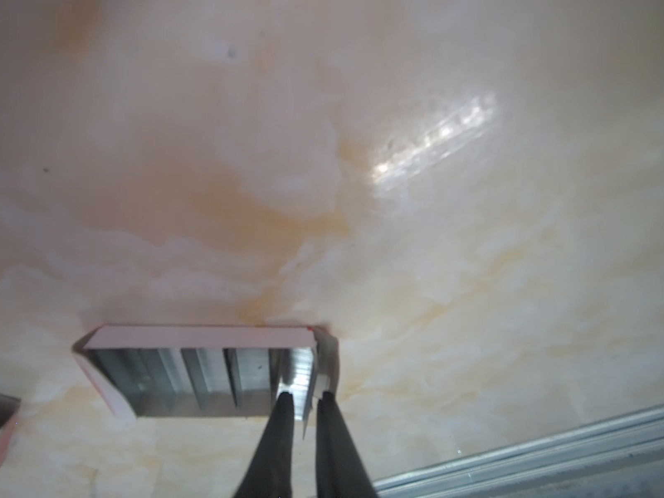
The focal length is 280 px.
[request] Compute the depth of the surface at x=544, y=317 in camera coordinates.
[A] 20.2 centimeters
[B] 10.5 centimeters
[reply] [B]
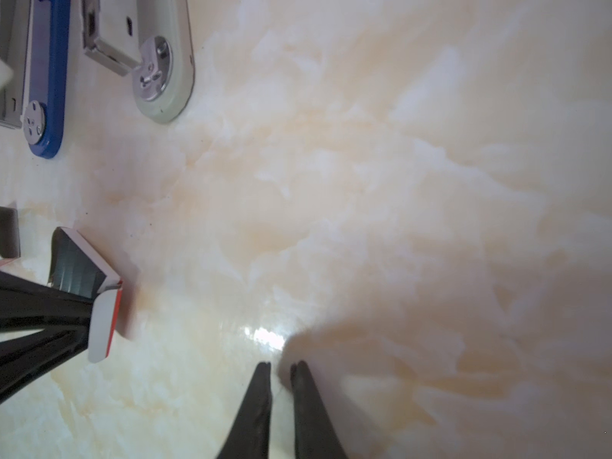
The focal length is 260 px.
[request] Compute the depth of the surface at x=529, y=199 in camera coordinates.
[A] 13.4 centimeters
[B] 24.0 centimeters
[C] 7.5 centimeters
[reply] [C]
